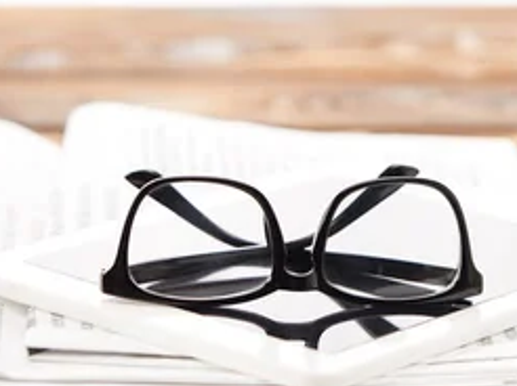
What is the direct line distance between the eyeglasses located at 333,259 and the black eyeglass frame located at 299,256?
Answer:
about 1.4 centimetres
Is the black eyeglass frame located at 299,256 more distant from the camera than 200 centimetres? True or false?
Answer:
false
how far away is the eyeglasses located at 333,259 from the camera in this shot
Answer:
about 100.9 centimetres
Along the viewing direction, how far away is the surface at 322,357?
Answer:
about 92.0 centimetres
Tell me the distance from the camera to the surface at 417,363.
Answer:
about 93.6 centimetres
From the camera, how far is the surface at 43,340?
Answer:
about 93.8 centimetres
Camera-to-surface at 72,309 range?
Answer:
about 97.3 centimetres
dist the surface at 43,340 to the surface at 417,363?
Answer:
about 13.6 centimetres
